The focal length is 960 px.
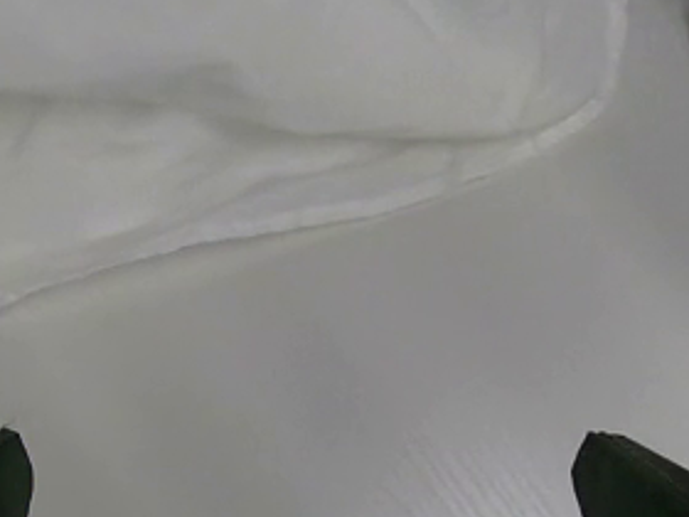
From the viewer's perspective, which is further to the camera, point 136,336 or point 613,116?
point 613,116

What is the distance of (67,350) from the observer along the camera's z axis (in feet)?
1.246

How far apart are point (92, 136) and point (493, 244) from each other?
171mm

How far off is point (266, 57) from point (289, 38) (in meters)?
0.011

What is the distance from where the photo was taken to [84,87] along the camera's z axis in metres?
0.363

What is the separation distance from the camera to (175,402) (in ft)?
1.225

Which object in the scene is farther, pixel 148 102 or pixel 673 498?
pixel 148 102

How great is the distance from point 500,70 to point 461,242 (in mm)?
70

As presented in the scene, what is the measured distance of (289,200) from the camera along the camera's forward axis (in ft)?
1.297

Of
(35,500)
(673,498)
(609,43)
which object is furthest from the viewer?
(609,43)

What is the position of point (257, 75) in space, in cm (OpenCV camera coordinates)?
(-3.3, -6.7, 36.2)

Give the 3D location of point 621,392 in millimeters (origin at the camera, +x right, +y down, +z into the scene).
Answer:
(108, 53, 376)

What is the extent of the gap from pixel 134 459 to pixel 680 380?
0.710 ft

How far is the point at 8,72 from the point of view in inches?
14.02

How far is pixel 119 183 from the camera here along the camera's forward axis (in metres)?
0.396

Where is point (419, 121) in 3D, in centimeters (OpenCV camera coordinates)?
(2.9, -5.3, 38.5)

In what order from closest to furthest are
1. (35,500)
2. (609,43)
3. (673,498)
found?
(673,498), (35,500), (609,43)

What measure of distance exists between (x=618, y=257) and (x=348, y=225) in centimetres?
11.1

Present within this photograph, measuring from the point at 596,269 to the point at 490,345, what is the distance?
0.178 feet

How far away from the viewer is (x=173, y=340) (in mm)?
381

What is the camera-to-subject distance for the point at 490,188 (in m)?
0.403

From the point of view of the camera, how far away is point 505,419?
37.2 cm

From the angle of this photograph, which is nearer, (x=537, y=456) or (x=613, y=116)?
(x=537, y=456)
